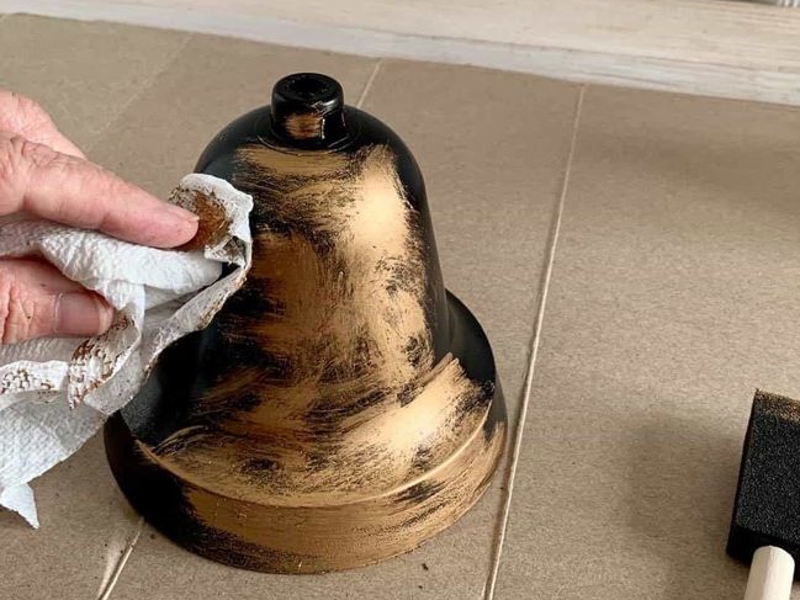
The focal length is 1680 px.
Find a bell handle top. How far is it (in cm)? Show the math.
Location: (308, 110)
Opposite edges: (277, 80), (340, 139)
Apparent span = √((340 - 277)² + (139 - 80)²) = 86 px
Physical span ≈ 2.2 cm
Distance = focal length × physical span / apparent span = 1680 × 2.2 / 86 = 43.0 cm
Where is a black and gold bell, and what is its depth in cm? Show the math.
Location: (317, 361)
Opposite edges: (291, 568), (339, 88)
Apparent span = √((339 - 291)² + (568 - 88)²) = 482 px
Physical span ≈ 12.7 cm
Distance = focal length × physical span / apparent span = 1680 × 12.7 / 482 = 44.3 cm
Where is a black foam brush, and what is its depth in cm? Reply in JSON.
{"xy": [777, 547], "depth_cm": 45.0}
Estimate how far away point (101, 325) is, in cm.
43.1
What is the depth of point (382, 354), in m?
0.44
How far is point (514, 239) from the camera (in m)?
0.58
